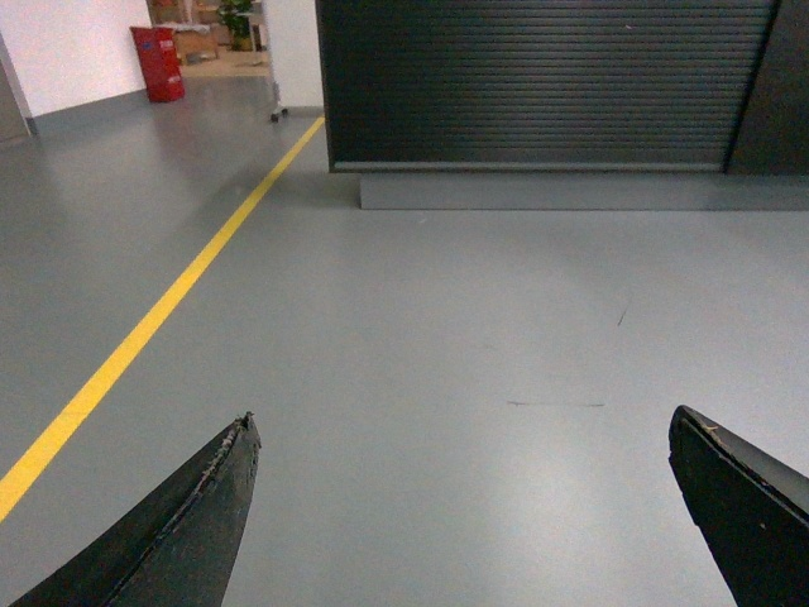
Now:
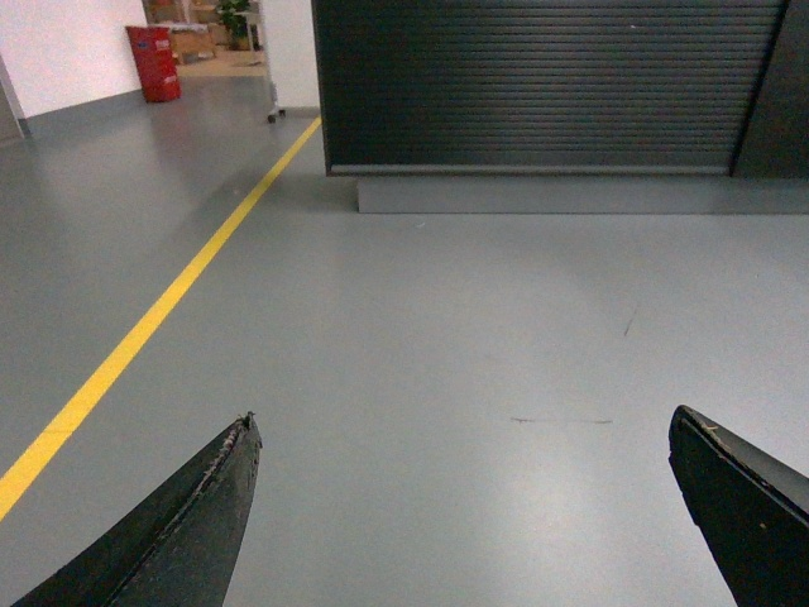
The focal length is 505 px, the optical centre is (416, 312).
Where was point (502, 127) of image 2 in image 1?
[501, 124]
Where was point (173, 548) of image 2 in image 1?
on the gripper
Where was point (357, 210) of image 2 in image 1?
[359, 206]
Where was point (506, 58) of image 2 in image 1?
[505, 57]
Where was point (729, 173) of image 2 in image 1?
[723, 171]
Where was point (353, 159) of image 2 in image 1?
[355, 157]
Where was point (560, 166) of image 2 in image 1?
[558, 163]
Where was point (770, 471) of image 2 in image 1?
on the gripper
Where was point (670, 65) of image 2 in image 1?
[666, 63]
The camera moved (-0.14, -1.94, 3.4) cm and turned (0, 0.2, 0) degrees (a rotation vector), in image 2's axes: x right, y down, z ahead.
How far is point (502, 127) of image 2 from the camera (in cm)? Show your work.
Match in image 1: (501, 124)
Lens distortion: small
Without the rotation = (501, 124) rotated by (0, -0.2, 0) degrees = (499, 124)
Parallax in x = 499 − 502 = -3 px, too small to triangulate
Estimated depth ≈ 156.8 cm
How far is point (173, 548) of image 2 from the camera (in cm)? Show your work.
Match in image 1: it moves with the camera, so can't triangulate
Estimated depth ≈ 7.1 cm
